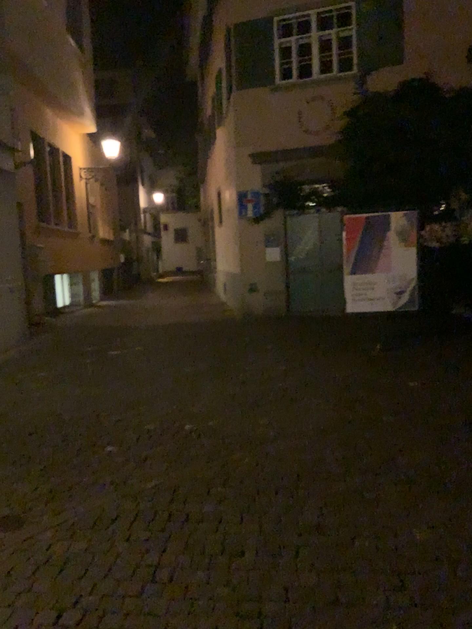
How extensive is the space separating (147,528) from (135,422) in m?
1.75

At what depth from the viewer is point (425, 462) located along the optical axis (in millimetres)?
3756

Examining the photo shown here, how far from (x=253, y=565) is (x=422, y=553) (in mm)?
868

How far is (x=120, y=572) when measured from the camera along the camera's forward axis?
8.14 feet

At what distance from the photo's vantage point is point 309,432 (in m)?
4.34

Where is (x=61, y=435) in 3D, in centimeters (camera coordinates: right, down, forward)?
(-139, 102, 424)

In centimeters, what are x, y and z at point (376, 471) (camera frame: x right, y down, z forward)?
(96, 112, 359)

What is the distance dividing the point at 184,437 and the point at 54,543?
5.24ft

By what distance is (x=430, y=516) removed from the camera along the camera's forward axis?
3.02m

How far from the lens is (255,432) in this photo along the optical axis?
4.34 m

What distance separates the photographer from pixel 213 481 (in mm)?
3432

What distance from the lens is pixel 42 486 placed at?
3367 millimetres

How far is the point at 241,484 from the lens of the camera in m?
3.40

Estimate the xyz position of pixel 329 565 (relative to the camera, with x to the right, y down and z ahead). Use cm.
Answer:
(46, 125, 255)

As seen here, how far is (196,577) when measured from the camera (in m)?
2.44
